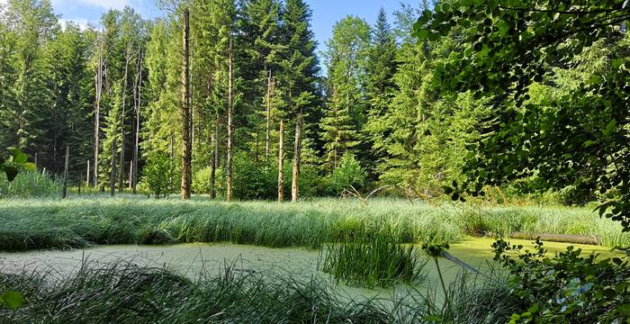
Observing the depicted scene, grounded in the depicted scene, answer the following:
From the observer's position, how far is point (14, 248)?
16.9 ft

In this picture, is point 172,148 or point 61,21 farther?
point 61,21

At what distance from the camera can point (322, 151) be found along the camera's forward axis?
2488cm

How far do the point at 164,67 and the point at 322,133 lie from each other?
37.7 feet

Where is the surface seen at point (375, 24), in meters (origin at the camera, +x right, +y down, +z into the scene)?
(3.78, -8.54, 25.84)

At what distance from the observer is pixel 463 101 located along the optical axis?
1619cm

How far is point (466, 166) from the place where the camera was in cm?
133

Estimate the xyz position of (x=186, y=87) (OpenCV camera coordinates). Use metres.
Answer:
(-3.92, -2.27, 12.70)

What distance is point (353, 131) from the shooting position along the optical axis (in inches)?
874

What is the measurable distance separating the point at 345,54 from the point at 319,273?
24333mm

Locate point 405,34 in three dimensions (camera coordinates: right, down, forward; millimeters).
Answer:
(5025, -7075, 23078)

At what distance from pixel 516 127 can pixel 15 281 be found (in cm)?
310

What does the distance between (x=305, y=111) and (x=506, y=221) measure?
1736 centimetres

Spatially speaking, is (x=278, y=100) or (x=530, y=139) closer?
(x=530, y=139)

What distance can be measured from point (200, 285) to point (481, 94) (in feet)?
6.82

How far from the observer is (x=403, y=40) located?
23.1m

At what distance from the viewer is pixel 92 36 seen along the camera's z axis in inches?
1183

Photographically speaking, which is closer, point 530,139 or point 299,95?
point 530,139

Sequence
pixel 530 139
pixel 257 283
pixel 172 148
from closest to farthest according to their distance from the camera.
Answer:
pixel 530 139 < pixel 257 283 < pixel 172 148

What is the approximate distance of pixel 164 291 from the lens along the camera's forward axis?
2.65 m

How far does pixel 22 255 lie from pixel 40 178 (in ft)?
32.4

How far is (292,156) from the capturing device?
2317 centimetres

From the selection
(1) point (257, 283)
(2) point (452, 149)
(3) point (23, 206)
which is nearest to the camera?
(1) point (257, 283)
